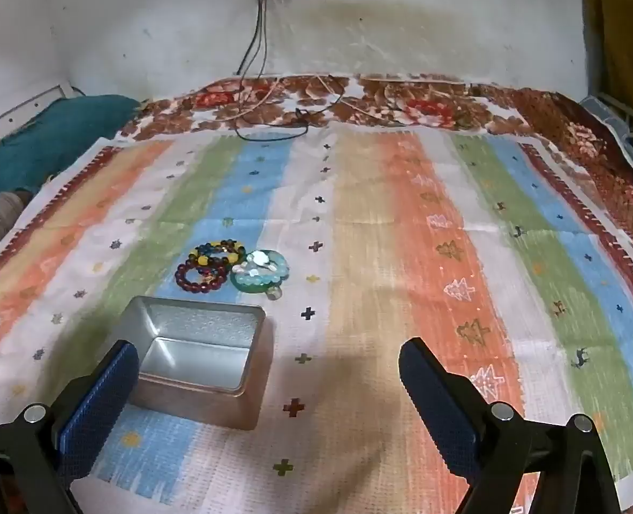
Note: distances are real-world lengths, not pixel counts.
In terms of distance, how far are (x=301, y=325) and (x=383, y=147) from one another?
19.83 inches

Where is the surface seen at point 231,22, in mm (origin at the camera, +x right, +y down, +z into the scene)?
(-254, -779, 863)

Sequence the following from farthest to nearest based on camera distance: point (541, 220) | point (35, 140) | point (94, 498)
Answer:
point (35, 140), point (541, 220), point (94, 498)

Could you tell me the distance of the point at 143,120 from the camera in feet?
3.049

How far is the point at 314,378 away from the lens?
29.8 centimetres

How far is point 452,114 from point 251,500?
96.2 centimetres

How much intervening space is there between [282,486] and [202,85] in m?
1.193

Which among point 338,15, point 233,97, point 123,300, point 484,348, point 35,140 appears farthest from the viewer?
point 233,97

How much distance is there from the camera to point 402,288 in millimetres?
389

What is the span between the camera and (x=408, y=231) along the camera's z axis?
465mm

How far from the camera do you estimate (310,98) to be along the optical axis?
92.7 centimetres

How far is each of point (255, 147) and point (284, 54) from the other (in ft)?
1.537

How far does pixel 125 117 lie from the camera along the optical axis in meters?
0.921

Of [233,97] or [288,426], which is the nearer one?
[288,426]

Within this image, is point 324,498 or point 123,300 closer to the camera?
point 324,498

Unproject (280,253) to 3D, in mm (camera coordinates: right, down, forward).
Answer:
(-48, -5, 441)

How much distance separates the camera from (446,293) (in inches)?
14.97

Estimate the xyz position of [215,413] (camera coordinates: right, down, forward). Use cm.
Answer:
(-8.1, 13.0, 24.1)

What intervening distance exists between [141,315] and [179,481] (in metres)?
0.175

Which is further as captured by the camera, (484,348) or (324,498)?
(484,348)

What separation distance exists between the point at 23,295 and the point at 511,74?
1.444m

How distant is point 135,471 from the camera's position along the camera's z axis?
0.205m

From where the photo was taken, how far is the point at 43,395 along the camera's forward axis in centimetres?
25.0
